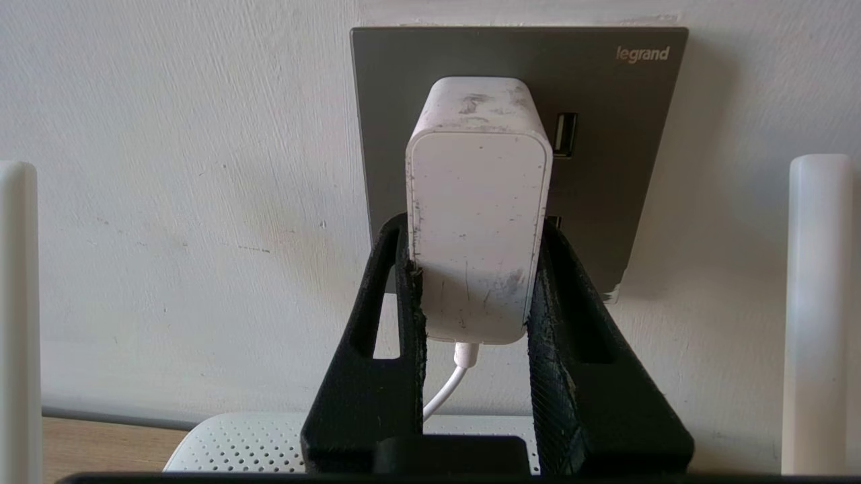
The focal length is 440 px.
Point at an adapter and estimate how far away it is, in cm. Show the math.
Location: (477, 202)
Edge pixels: (407, 205), (544, 213)
Span in pixels = √((544 − 407)² + (213 − 205)²) = 137 px
Actual span ≈ 3.1 cm
Depth = focal length × actual span ÷ span in pixels = 440 × 3.1 ÷ 137 = 10.0 cm
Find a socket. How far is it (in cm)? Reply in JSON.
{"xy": [625, 135], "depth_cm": 13.0}
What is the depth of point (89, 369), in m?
0.24
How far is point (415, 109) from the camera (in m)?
0.13
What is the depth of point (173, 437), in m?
0.24
